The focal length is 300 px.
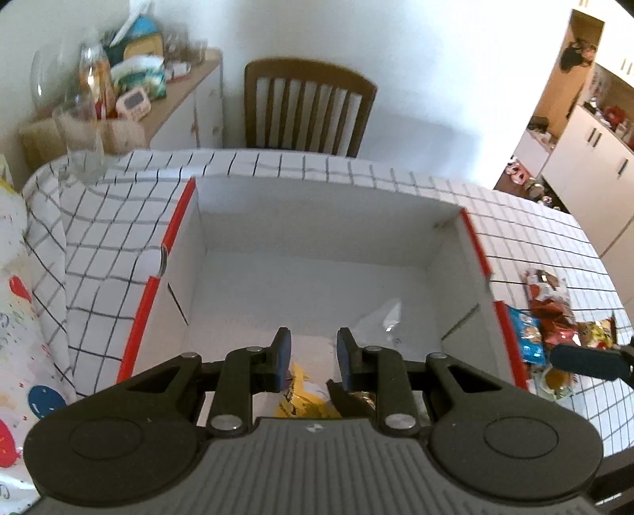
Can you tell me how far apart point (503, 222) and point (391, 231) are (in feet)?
0.971

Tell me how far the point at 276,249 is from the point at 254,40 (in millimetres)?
850

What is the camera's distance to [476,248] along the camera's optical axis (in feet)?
0.801

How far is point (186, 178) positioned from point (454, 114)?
1042 mm

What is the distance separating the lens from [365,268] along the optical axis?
33.9 cm

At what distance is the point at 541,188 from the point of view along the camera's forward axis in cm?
193.2

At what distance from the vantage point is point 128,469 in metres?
0.038

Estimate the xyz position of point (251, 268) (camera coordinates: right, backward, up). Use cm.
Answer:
(-6.7, -31.9, -0.4)

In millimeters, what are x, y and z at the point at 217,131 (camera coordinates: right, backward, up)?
(-331, -915, 460)

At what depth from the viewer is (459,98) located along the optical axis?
2.963 feet

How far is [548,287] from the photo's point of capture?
1.082 ft

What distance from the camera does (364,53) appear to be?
0.801 m

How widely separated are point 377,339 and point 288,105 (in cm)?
93.7

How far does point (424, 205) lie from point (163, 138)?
1.633ft

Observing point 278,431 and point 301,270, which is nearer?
point 278,431

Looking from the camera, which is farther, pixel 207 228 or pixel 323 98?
pixel 323 98

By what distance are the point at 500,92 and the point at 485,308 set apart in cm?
112.4

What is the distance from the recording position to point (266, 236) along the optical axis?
31.0cm

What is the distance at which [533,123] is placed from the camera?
2014mm

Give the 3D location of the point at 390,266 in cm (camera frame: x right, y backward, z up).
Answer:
(9.2, -34.6, -0.3)

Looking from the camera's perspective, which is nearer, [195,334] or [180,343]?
[180,343]

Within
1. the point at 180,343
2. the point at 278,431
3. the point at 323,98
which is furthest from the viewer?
the point at 323,98

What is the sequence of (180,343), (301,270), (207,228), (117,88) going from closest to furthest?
(180,343)
(207,228)
(301,270)
(117,88)
